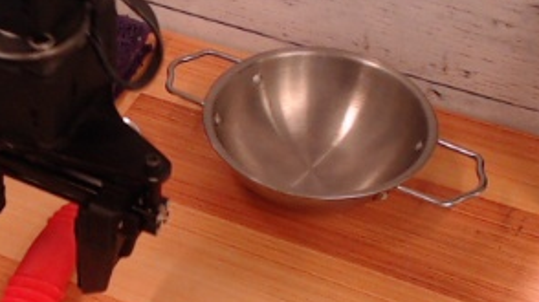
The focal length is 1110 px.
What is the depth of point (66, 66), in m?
0.36
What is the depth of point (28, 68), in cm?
34.6
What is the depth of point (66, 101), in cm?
36.6
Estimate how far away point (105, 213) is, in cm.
37.3
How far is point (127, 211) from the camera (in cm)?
38.1
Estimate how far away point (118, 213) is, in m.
0.37
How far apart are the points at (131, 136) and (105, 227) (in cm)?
3.2
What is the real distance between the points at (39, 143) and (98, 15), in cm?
4.6
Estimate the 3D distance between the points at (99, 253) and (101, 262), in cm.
0.5
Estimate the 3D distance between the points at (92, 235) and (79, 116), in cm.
4.1
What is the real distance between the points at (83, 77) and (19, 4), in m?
0.05
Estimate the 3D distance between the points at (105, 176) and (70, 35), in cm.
5.7
